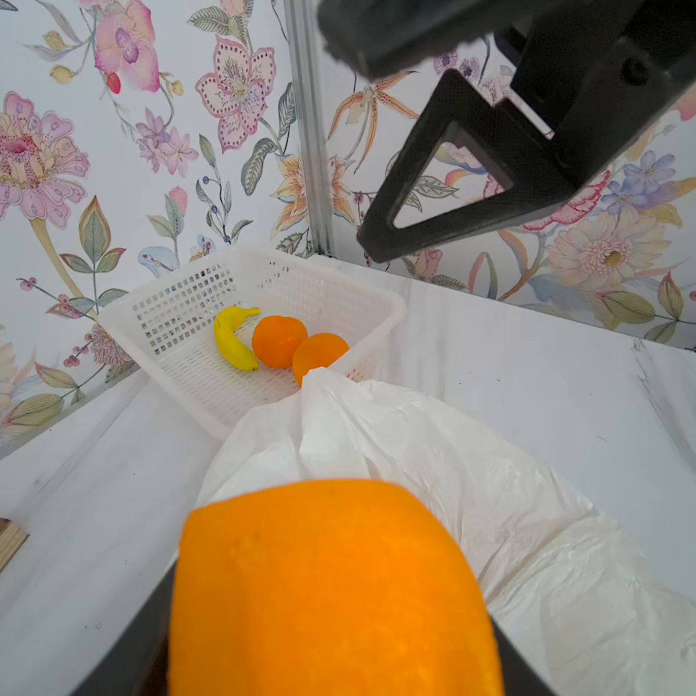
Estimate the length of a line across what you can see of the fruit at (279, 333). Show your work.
Physical span ≈ 6.7 cm
Edges: (264, 363), (289, 317)
Apparent span = √((289 − 264)² + (363 − 317)²) = 52 px
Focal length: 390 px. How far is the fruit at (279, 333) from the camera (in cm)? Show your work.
Distance from the camera = focal length × physical span / apparent span = 390 × 6.7 / 52 = 50.2 cm
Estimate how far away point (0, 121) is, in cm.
45.0
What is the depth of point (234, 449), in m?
0.255
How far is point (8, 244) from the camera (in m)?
0.489
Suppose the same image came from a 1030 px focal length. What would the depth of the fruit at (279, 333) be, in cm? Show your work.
Distance from the camera = focal length × physical span / apparent span = 1030 × 6.7 / 52 = 132.7 cm
